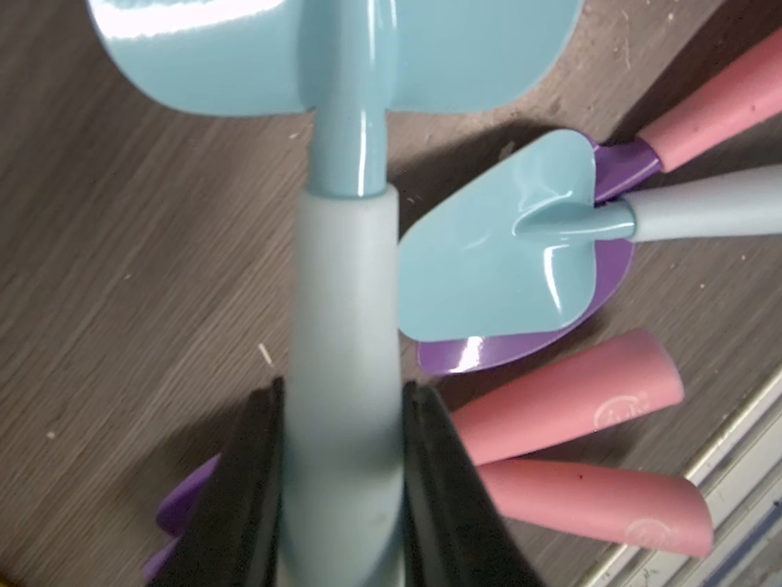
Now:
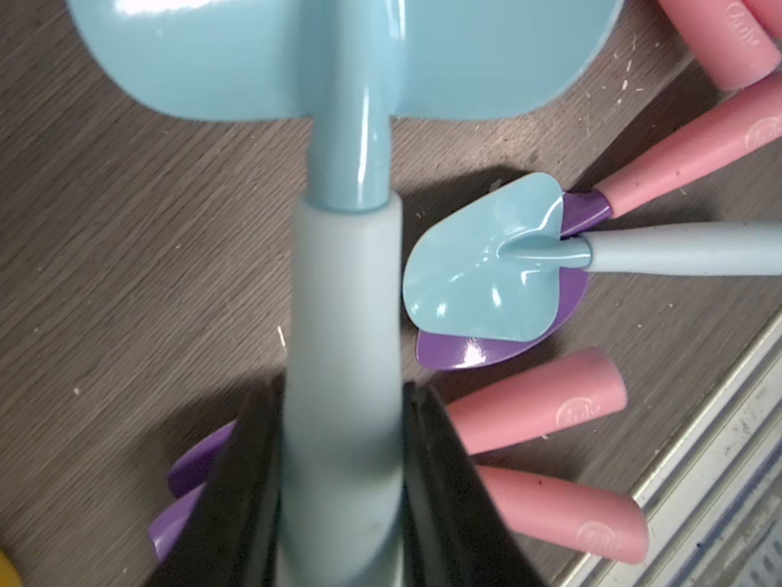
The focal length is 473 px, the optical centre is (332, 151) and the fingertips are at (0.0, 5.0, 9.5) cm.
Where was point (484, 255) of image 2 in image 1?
[496, 235]
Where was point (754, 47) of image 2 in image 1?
out of view
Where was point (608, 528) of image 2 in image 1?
[662, 525]
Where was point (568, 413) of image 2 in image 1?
[608, 413]
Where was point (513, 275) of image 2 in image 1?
[535, 254]
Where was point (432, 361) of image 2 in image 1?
[436, 370]
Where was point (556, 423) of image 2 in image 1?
[594, 425]
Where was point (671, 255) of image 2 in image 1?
[743, 211]
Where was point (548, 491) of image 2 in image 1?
[590, 484]
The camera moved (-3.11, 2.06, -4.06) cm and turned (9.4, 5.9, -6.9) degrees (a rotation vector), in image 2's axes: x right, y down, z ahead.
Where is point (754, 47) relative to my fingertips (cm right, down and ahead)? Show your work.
Same point in image 1: out of view, so can't triangulate
Estimated depth ≈ 20.4 cm
Right of the camera ≈ 18.2 cm
Down from the camera ≈ -4.2 cm
From the fingertips = (right, down, depth) − fingertips = (18.2, -4.2, 20.4) − (0.0, 5.0, 9.5) = (18.2, -9.2, 10.9) cm
Between the fingers? no
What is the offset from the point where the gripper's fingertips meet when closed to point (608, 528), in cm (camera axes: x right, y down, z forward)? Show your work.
Same point in image 1: (662, 525)
Lens distortion: small
With the camera's turn undone = (662, 525) rotated by (-9.4, -5.9, 6.9) degrees = (586, 680)
Disparity in y = 680 − 528 = 152 px
Pixels from centre = 680 − 151 = 529 px
Depth = (focal length × move down − pixels from centre × move ahead) / disparity = (473 × 2.06 − 529 × (-4.06)) / 152 = (974.38 − (-2147.74)) / 152 = 3122.12 / 152 = 20.5 cm
Right of the camera ≈ 11.9 cm
Down from the camera ≈ 15.4 cm
From the fingertips = (right, down, depth) − fingertips = (11.9, 15.4, 20.5) − (0.0, 5.0, 9.5) = (11.9, 10.4, 11.0) cm
Between the fingers? no
